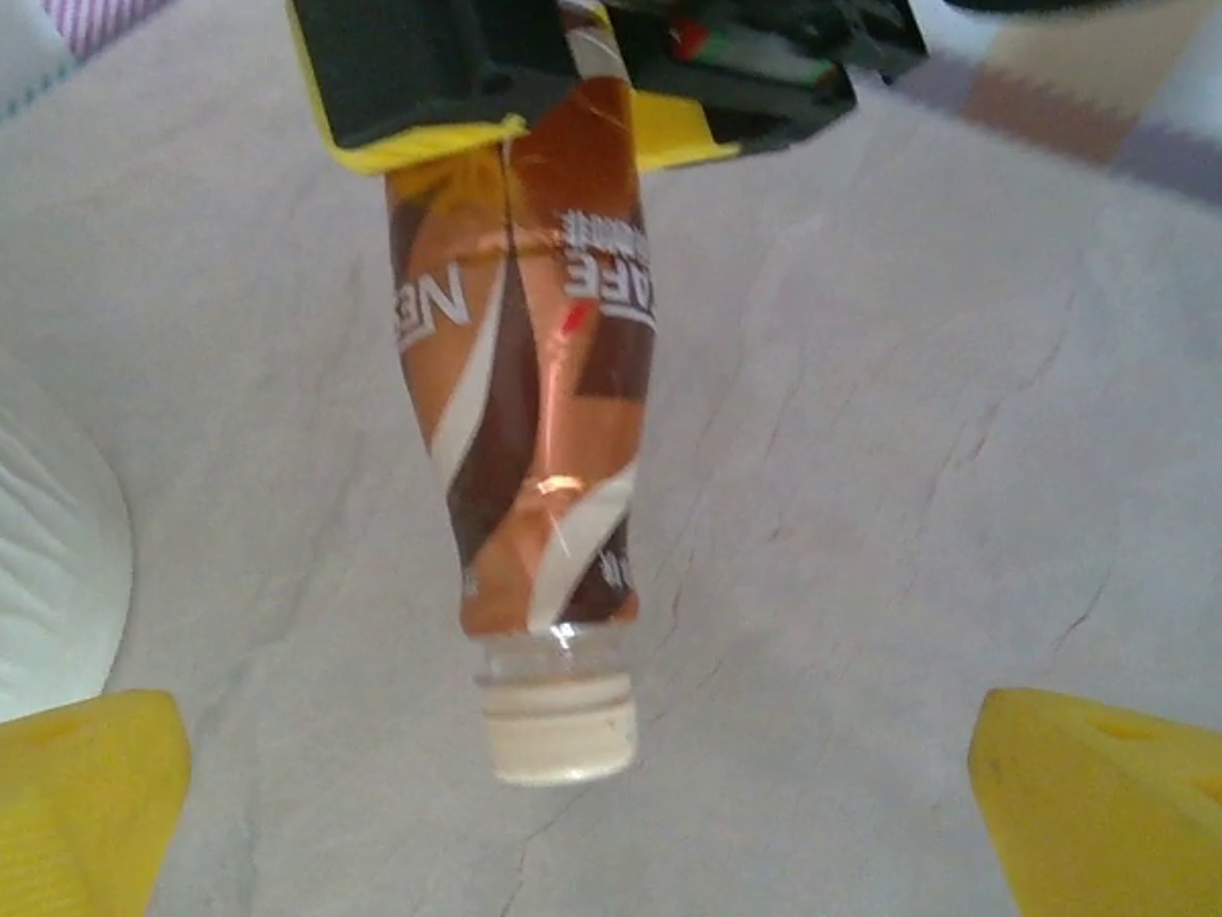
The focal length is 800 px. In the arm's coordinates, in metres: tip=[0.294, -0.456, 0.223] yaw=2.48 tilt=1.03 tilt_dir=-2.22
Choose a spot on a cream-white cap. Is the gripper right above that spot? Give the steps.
Cream-white cap: at (567, 732)
Where the gripper would land: (585, 868)
Gap right in the picture ~ -0.003 m
Gap up in the picture ~ 0.014 m
Picture right, in the arm's axes = (cos(yaw), sin(yaw)) = (cos(2.48), sin(2.48)) = (-0.789, 0.614)
Picture up, in the arm's axes = (-sin(yaw), cos(yaw)) = (-0.614, -0.789)
Move = gap right * picture right + gap up * picture up = -0.003 * (-0.789, 0.614) + 0.014 * (-0.614, -0.789) = (-0.006, -0.013) m
New position = tip + move = (0.294, -0.456) + (-0.006, -0.013) = (0.288, -0.469) m
Length of the move = sqrt((-0.006)**2 + (-0.013)**2) = 0.014 m
Lined up (within 0.02 m)? 0.014 < 0.02, so yes
